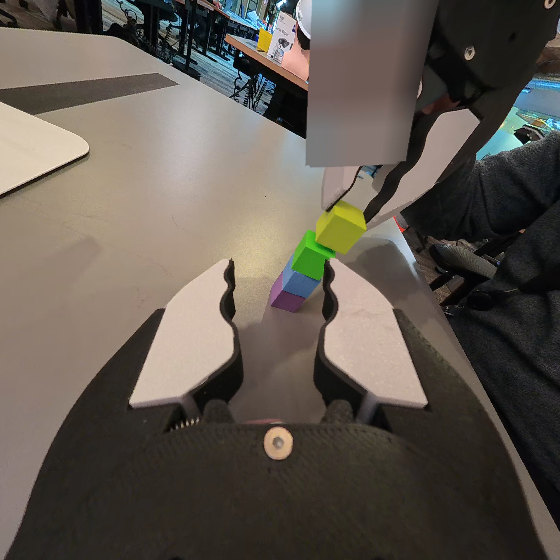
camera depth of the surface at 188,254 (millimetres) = 220
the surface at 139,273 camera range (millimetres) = 186
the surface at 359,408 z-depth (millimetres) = 64
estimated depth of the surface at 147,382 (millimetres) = 64
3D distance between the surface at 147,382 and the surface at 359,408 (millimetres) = 59
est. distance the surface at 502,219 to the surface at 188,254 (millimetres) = 459
